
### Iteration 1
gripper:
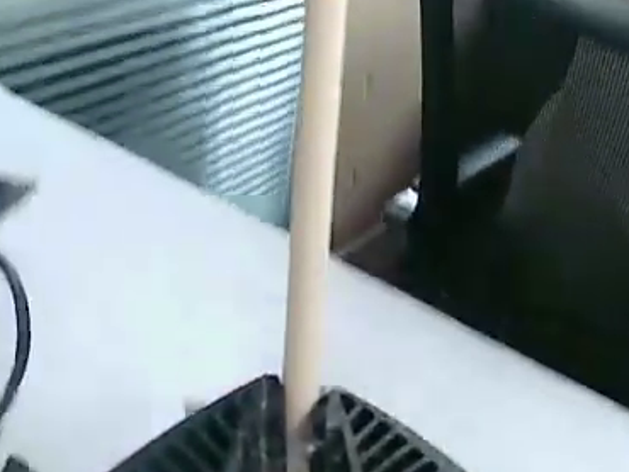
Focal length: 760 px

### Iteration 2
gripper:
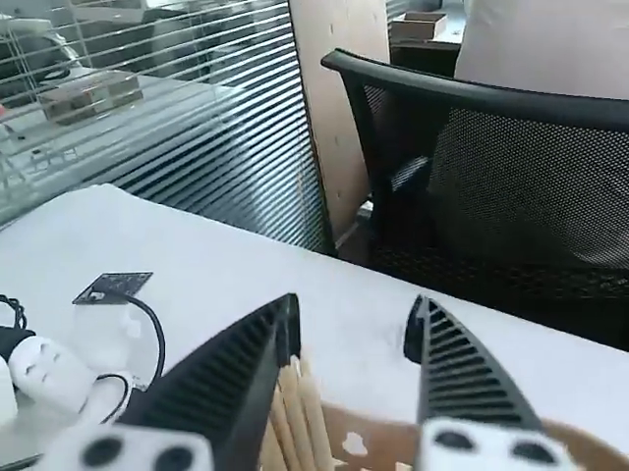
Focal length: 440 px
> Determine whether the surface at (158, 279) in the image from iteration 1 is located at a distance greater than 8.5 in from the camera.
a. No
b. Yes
b. Yes
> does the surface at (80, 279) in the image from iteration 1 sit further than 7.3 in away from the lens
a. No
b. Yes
b. Yes
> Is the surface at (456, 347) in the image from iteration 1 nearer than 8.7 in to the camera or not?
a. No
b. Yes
a. No
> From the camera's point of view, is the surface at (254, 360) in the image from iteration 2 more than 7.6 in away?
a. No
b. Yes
a. No
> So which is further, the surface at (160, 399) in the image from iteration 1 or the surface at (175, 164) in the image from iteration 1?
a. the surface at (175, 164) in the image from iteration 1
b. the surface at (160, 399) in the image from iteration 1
a. the surface at (175, 164) in the image from iteration 1
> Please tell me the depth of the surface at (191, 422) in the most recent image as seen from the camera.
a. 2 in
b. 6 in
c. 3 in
c. 3 in
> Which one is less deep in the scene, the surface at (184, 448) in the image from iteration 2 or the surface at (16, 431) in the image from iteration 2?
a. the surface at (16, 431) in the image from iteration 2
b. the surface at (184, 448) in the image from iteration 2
b. the surface at (184, 448) in the image from iteration 2
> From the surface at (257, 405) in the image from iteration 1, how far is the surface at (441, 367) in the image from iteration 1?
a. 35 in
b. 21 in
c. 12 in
c. 12 in
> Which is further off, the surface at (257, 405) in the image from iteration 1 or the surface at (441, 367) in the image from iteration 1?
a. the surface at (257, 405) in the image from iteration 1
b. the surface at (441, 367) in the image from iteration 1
b. the surface at (441, 367) in the image from iteration 1
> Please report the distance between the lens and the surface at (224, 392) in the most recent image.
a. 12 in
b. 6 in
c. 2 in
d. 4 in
d. 4 in
